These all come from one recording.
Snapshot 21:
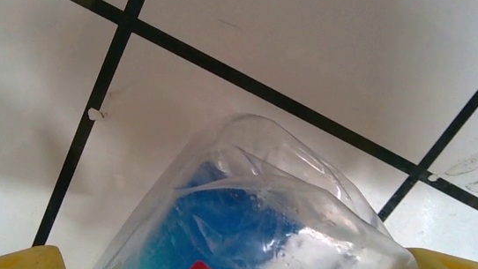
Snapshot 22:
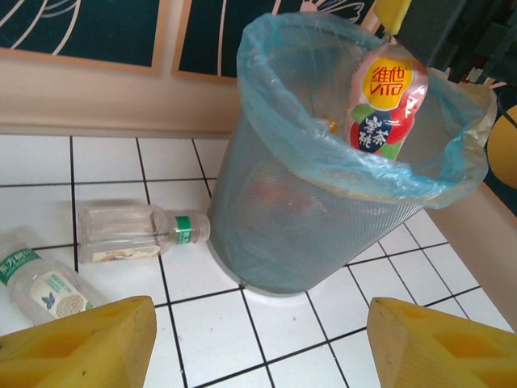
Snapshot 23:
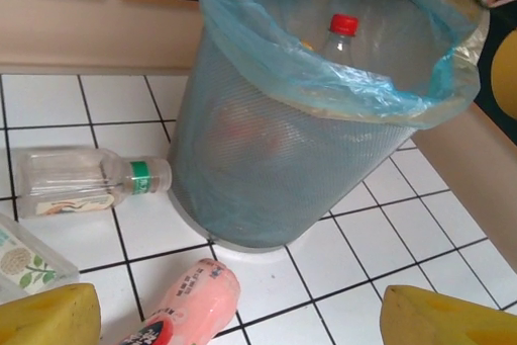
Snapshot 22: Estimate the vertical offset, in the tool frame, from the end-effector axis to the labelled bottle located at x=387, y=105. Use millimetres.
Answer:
Jog 20 mm up.
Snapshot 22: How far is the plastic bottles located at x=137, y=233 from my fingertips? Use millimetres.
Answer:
The fingertips are 323 mm from the plastic bottles located at x=137, y=233.
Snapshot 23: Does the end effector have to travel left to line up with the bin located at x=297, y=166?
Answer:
no
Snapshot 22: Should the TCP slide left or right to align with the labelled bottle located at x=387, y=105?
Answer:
I'm going with right.
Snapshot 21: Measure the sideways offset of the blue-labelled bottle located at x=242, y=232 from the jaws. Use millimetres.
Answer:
Roughly 3 mm right.
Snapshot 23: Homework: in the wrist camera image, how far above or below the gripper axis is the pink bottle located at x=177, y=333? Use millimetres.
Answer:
Target offset 214 mm down.
